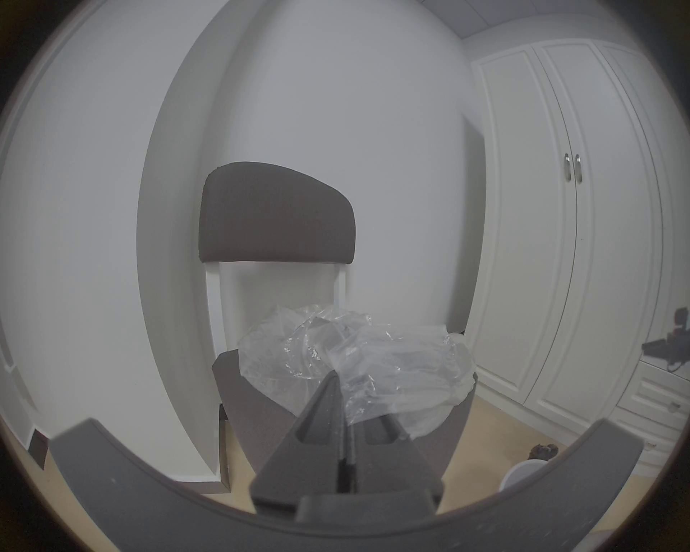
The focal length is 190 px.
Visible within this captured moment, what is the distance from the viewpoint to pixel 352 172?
23.15 inches

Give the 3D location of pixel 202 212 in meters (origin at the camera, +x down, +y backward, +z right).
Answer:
(-0.108, -0.257, -0.240)

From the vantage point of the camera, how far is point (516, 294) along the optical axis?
1.934 feet

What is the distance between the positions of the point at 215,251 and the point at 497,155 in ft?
3.562

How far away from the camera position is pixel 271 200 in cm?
33.2

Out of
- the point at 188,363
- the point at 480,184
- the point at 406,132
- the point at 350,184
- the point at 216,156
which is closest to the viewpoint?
the point at 188,363

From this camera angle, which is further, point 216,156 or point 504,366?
point 504,366

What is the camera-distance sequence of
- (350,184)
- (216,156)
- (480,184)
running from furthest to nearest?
(480,184), (350,184), (216,156)

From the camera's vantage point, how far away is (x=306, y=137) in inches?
19.22

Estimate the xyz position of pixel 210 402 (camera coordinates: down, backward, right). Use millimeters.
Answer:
(377, -413, -402)

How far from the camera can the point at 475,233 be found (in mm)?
1066

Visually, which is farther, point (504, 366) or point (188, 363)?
point (504, 366)

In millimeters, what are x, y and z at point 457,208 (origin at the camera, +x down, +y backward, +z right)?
(-385, -918, 634)

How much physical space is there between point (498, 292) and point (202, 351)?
111.7cm

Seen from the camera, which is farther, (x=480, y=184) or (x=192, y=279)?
(x=480, y=184)

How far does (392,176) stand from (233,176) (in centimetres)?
59.1

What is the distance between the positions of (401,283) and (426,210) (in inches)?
14.23

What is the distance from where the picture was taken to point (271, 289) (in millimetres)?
534

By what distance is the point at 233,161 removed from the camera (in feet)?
1.347

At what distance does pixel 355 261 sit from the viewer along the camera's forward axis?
2.171 feet

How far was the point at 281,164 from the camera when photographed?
47.6cm

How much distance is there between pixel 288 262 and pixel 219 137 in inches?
16.42

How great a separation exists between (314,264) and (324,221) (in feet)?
0.617
